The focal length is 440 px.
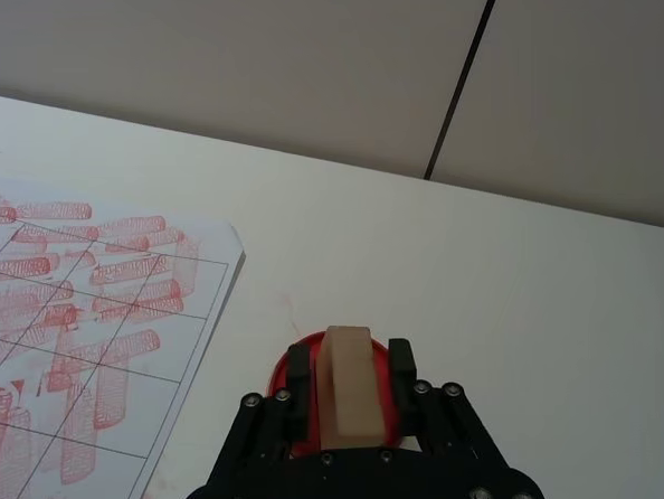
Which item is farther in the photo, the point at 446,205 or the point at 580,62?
the point at 446,205

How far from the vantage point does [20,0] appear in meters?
0.27

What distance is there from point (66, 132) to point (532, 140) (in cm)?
31.2

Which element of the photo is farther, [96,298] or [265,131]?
[265,131]

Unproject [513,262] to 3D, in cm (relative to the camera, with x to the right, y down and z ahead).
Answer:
(11.5, 0.8, 27.8)

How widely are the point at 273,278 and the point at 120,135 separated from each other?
15.6cm

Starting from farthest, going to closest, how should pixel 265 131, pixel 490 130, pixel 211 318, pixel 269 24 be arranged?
pixel 265 131
pixel 490 130
pixel 269 24
pixel 211 318

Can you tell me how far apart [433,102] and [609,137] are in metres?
0.12

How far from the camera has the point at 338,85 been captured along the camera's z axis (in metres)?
0.28

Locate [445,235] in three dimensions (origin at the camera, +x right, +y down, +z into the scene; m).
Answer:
(0.073, -0.009, 0.284)

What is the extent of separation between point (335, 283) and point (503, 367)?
0.10m

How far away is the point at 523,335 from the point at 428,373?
0.213ft

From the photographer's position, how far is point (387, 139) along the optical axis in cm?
30.5

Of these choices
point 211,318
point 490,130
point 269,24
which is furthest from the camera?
point 490,130

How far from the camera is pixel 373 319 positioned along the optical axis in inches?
9.52

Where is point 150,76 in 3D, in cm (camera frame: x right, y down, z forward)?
(-12.3, -11.7, 29.6)

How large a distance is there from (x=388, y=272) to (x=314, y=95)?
126 millimetres

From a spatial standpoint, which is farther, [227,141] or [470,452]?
[227,141]

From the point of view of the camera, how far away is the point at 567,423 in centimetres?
21.9

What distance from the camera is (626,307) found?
0.883ft

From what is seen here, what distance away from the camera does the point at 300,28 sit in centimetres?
25.7

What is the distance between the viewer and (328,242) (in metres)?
0.27

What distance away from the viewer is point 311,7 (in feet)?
0.81
